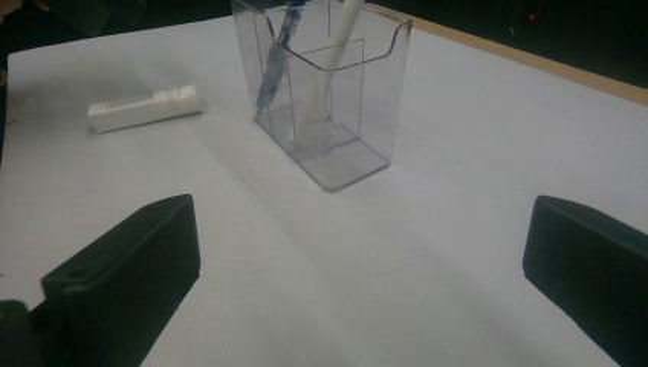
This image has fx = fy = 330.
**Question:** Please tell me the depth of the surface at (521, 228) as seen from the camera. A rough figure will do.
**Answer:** The camera sees the surface at (521, 228) at a depth of 0.20 meters.

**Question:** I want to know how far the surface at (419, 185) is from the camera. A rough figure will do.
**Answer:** The estimated depth of the surface at (419, 185) from the camera is 0.23 meters.

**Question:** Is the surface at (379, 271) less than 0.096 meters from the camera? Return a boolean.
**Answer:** false

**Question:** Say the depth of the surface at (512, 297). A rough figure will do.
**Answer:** From the look of it, the surface at (512, 297) is 0.17 meters from the camera.

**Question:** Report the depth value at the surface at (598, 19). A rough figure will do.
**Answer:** The surface at (598, 19) appears at a camera distance of 1.48 meters.

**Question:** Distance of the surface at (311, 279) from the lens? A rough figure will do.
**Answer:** From the look of it, the surface at (311, 279) is 0.18 meters from the camera.

